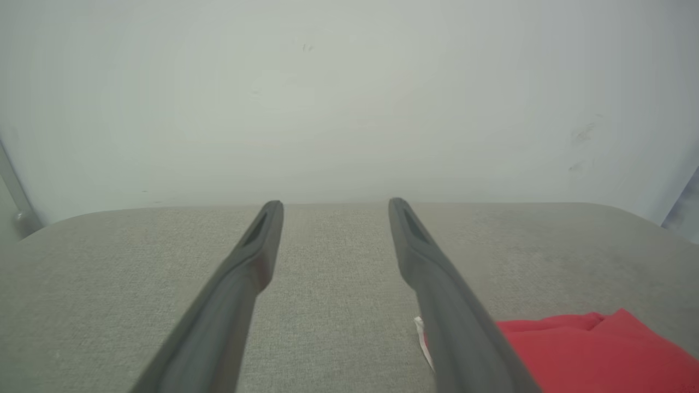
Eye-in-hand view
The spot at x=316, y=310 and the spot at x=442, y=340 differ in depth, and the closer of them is the spot at x=442, y=340.
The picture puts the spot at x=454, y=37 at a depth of 554 millimetres.
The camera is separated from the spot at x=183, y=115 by 550 millimetres.
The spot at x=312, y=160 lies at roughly 624 millimetres from the camera.
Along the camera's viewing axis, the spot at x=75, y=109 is 516 millimetres out.
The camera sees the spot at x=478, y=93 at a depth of 610 millimetres.
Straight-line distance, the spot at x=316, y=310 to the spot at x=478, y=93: 586 millimetres.
